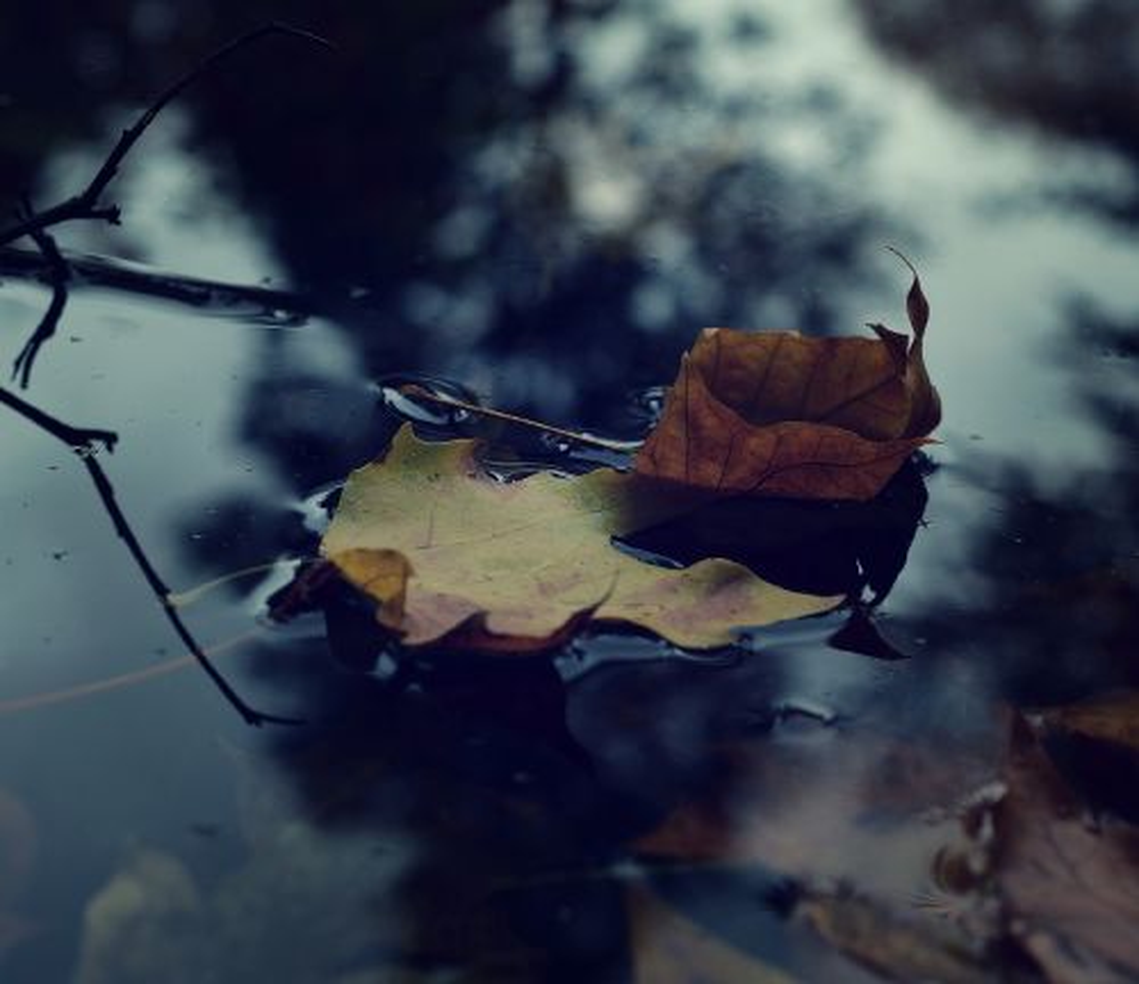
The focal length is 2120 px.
depth at the floating leaf located at x=527, y=554 = 19.9 inches
estimated depth of point x=648, y=490 = 21.1 inches
front-most of point x=137, y=823, point x=627, y=497 = point x=137, y=823
camera range to point x=381, y=522 = 20.2 inches
Euclidean the floating leaf located at x=527, y=554–point x=627, y=497 = 1.6 inches
